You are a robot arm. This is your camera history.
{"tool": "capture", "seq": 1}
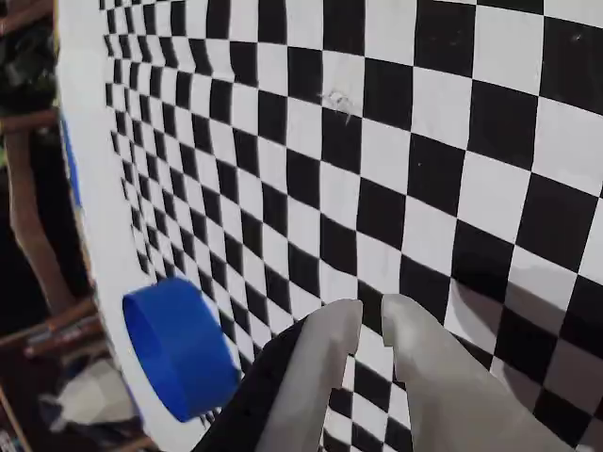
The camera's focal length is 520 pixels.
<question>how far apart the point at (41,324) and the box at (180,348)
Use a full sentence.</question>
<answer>The point at (41,324) and the box at (180,348) are 44.5 inches apart.</answer>
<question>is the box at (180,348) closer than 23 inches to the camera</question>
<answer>Yep</answer>
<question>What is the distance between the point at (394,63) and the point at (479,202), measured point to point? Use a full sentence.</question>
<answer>Measured point to point, the point at (394,63) and the point at (479,202) are 1.9 inches apart.</answer>
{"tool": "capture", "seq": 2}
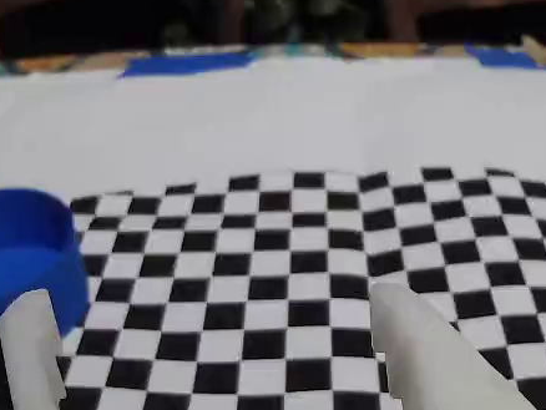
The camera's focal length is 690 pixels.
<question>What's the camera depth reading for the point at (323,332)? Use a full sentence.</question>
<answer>The camera sees the point at (323,332) at a depth of 12.2 inches.</answer>
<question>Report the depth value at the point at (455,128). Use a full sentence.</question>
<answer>In this image, the depth of the point at (455,128) is roughly 18.6 inches.</answer>
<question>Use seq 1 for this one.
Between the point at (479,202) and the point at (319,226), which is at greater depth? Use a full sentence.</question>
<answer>Ranking the point at (479,202) and the point at (319,226) by depth, the farther comes out as the point at (319,226).</answer>
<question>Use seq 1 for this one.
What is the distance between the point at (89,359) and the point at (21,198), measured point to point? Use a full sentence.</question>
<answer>The direct distance between the point at (89,359) and the point at (21,198) works out to 31.5 inches.</answer>
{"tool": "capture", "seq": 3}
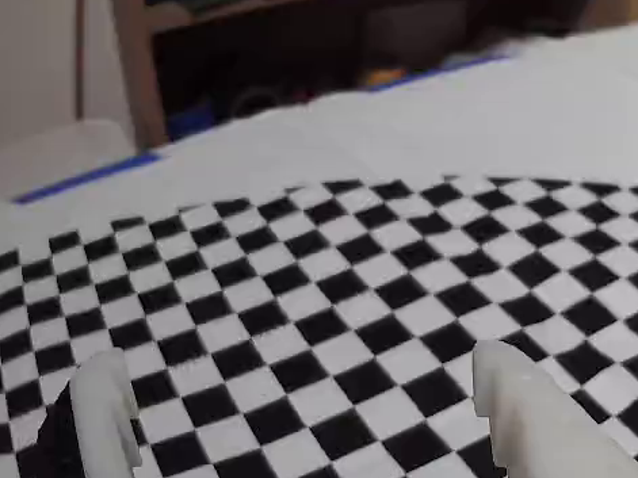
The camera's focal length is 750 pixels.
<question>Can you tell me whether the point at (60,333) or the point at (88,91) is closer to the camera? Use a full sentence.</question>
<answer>In the depth comparison of the point at (60,333) and the point at (88,91), the closer one is the point at (60,333).</answer>
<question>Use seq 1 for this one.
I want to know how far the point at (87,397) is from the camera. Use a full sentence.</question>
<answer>The photo places the point at (87,397) at a depth of 46.5 inches.</answer>
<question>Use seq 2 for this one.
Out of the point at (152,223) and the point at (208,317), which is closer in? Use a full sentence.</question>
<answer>Of the point at (152,223) and the point at (208,317), the shallower in depth is the point at (208,317).</answer>
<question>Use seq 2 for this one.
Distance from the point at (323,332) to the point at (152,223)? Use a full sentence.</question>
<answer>A straight line from the point at (152,223) to the point at (323,332) would be 5.2 inches long.</answer>
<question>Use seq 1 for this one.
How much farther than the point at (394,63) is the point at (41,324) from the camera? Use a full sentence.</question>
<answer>The extra depth of the point at (41,324) over the point at (394,63) is 39.6 inches.</answer>
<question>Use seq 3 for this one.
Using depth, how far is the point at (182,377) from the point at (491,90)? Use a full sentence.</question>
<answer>Going straight from the point at (182,377) to the point at (491,90) covers 12.8 inches.</answer>
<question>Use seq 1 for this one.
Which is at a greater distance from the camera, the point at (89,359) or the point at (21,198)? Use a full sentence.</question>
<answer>When the point at (89,359) and the point at (21,198) are compared by camera distance, the farther is the point at (89,359).</answer>
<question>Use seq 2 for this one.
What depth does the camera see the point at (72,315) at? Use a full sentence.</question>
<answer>The depth at the point at (72,315) is 12.5 inches.</answer>
